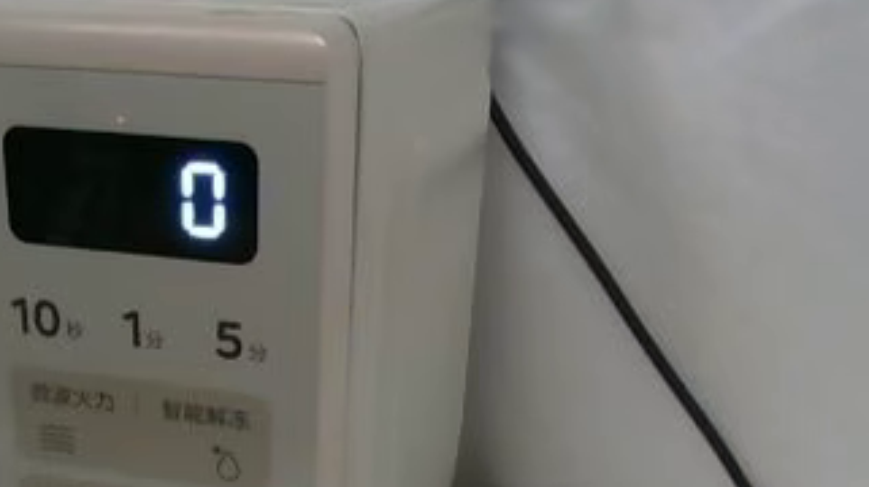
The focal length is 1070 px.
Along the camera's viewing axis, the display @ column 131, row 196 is 21 cm out.
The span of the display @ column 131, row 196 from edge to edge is 2 cm.
